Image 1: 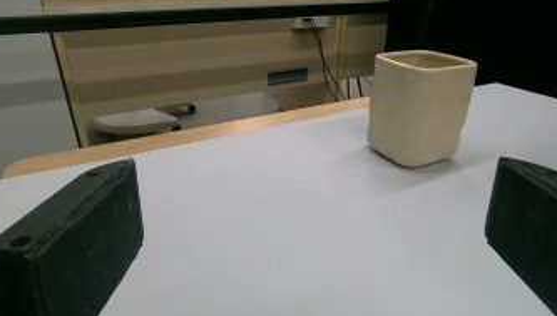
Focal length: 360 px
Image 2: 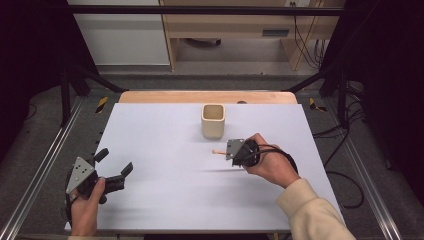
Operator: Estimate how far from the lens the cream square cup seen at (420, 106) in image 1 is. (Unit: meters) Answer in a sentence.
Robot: The estimated depth of the cream square cup seen at (420, 106) in image 1 from the camera is 0.35 m.
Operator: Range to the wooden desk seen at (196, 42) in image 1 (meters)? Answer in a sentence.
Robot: The photo places the wooden desk seen at (196, 42) in image 1 at a depth of 1.42 m.
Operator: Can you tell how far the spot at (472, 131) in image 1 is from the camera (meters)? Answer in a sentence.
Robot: The distance from the camera to the spot at (472, 131) in image 1 is 0.48 m.
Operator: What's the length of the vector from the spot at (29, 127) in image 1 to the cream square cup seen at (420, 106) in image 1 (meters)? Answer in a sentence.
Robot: The estimated distance from the cream square cup seen at (420, 106) in image 1 to the spot at (29, 127) in image 1 is 1.35 m.
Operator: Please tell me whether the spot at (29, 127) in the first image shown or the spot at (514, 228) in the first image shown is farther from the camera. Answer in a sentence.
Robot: Of the spot at (29, 127) in the first image shown and the spot at (514, 228) in the first image shown, the more distant from the viewpoint is the spot at (29, 127) in the first image shown.
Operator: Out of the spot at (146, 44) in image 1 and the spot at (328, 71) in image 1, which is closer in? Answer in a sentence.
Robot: Looking at the spot at (146, 44) in image 1 and the spot at (328, 71) in image 1, what sits nearer the lens is the spot at (146, 44) in image 1.
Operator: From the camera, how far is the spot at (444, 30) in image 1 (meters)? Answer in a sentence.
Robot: The spot at (444, 30) in image 1 appears at a camera distance of 1.30 m.
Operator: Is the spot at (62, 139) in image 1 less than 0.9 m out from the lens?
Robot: No
